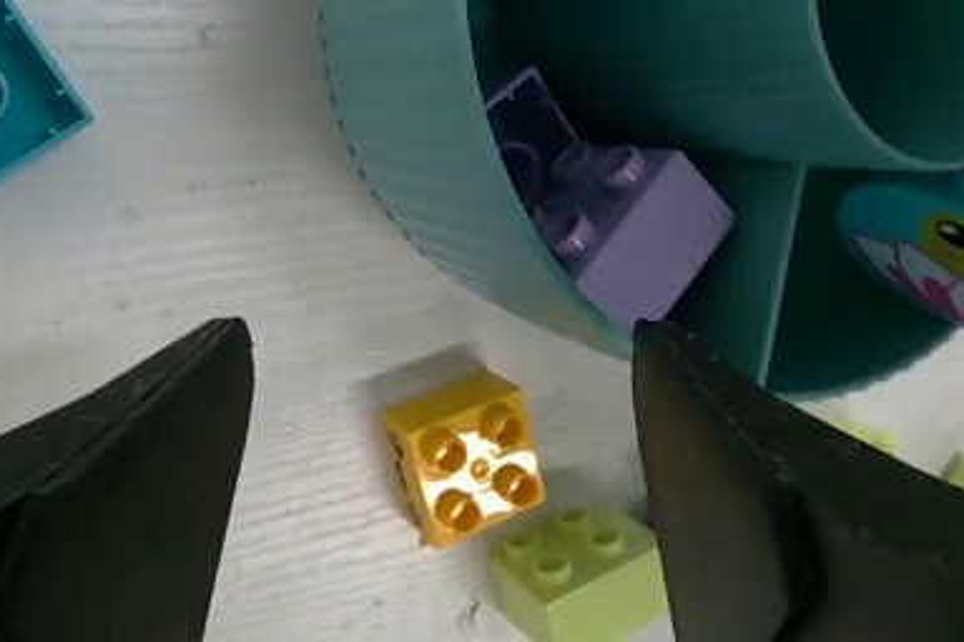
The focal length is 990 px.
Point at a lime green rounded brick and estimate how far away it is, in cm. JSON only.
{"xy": [581, 585], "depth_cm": 24.0}
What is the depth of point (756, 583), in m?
0.086
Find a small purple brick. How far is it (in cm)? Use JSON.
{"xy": [631, 219], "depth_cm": 17.3}
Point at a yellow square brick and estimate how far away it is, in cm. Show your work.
Location: (463, 440)
Opposite edges: (441, 390), (494, 522)
Size in the image = √((494 − 441)² + (522 − 390)²) = 142 px
Actual size ≈ 3.5 cm
Depth = focal length × actual size ÷ size in the image = 990 × 3.5 ÷ 142 = 24.4 cm
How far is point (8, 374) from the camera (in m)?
0.208
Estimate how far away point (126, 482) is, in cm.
10.1
